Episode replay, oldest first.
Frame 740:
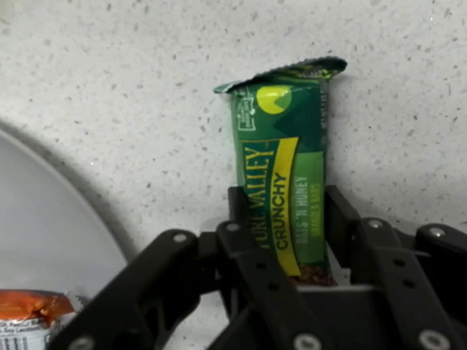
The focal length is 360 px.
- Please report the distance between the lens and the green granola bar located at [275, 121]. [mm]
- It's about 147mm away.
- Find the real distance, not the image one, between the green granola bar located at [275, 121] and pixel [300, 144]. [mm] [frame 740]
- Roughly 14mm in a straight line.
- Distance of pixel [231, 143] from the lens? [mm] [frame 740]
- The camera is 174mm from pixel [231, 143].
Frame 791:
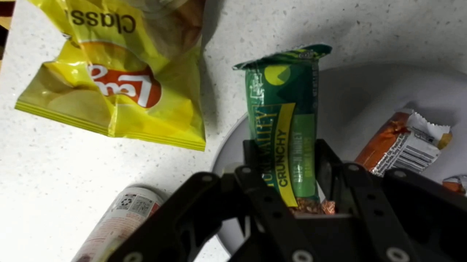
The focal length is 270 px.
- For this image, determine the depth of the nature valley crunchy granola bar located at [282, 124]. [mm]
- Maybe 151mm.
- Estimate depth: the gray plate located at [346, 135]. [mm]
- Roughly 219mm.
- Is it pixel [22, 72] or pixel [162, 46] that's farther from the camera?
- pixel [22, 72]
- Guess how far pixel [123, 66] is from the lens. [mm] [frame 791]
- It's about 153mm away.
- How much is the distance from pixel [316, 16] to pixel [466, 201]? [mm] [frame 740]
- I'd say 120mm.
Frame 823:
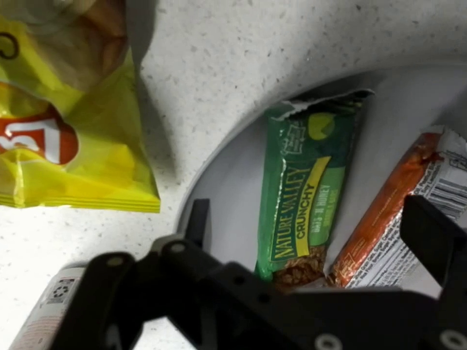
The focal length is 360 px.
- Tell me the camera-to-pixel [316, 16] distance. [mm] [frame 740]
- About 159mm.
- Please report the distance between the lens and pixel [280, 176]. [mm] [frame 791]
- I'd estimate 159mm.
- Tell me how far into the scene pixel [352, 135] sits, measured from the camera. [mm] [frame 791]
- I'd say 219mm.
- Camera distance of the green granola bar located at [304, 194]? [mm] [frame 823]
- That's 183mm.
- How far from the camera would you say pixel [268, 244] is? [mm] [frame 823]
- 199mm, roughly.
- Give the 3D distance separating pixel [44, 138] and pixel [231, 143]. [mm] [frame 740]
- Close to 92mm.
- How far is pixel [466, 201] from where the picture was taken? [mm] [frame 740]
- It's 185mm away.
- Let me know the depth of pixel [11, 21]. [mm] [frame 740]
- That's 156mm.
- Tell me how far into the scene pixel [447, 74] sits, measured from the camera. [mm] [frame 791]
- It's about 180mm away.
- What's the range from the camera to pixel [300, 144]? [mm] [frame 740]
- Estimated at 150mm.
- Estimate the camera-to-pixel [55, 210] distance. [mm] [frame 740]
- 176mm.
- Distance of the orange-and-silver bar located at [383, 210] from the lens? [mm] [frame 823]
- Around 202mm.
